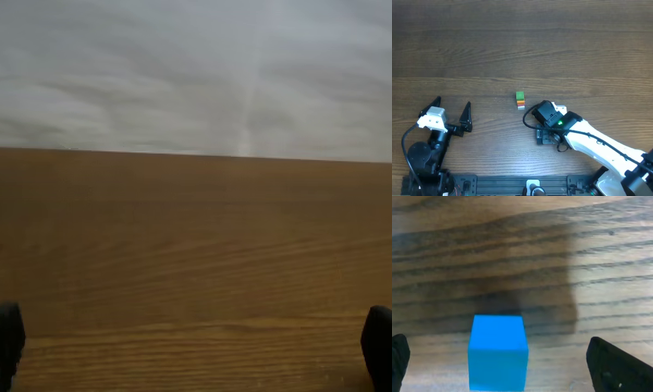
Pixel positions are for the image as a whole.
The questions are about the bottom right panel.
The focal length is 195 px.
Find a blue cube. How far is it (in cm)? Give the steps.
Pixel: (498, 352)
Endpoints: (467, 352), (528, 353)
Apparent size = √((528 - 467)² + (353 - 352)²) = 61 px
Physical size ≈ 2.6 cm
Distance = focal length × physical size / apparent size = 195 × 2.6 / 61 = 8.3 cm
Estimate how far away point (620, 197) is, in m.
0.083
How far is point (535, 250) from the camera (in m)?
0.092
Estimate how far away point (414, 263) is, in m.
0.093
